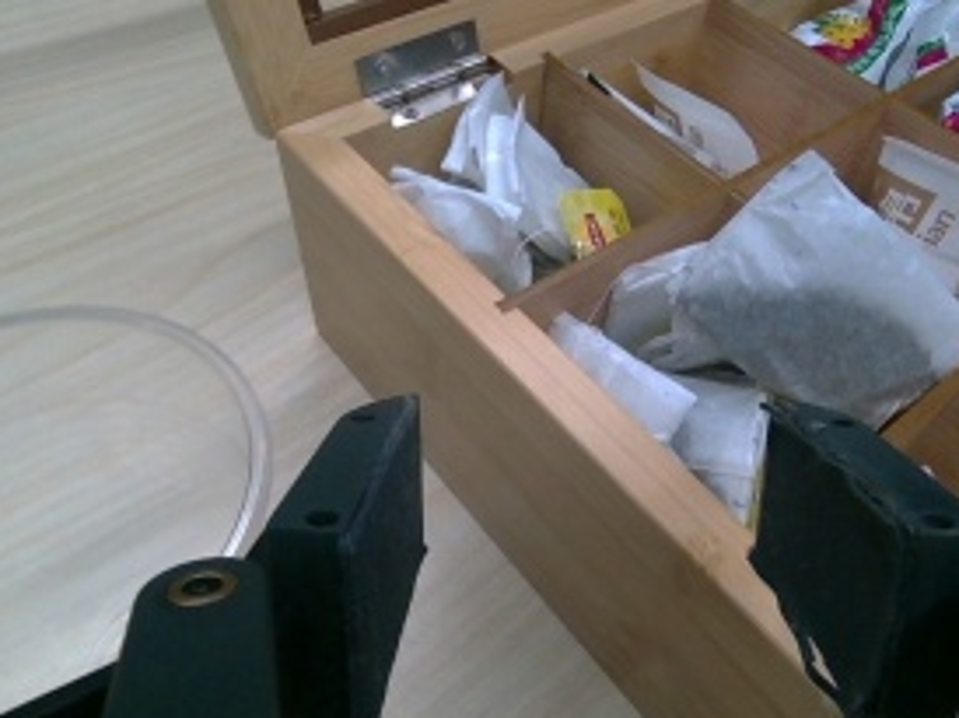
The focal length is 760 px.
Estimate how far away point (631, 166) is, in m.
0.209
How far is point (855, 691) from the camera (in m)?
0.078
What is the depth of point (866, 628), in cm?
7.7
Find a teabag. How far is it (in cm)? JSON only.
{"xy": [813, 295], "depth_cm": 15.2}
